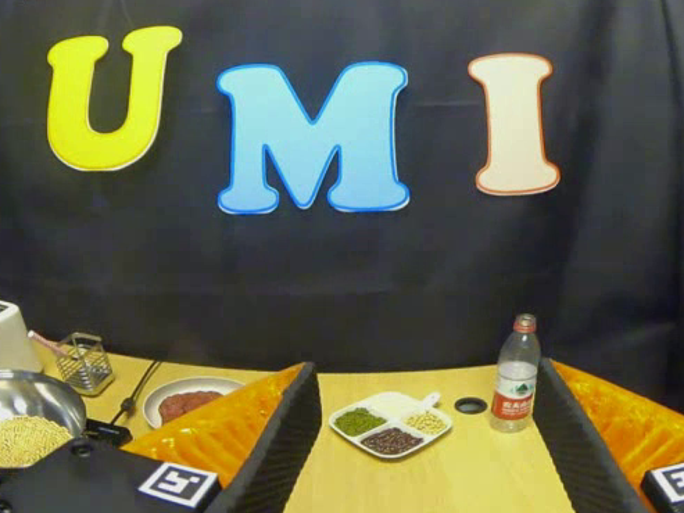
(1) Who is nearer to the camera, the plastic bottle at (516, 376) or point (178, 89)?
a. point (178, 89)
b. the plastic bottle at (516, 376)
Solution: b.
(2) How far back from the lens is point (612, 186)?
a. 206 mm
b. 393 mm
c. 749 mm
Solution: c.
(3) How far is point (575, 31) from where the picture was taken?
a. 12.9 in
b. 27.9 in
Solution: b.
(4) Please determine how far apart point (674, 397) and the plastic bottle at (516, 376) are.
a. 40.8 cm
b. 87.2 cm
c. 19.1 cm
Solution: a.
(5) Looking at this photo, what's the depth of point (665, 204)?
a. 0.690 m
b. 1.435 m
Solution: a.
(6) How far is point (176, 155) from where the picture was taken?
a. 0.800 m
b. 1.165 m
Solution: a.
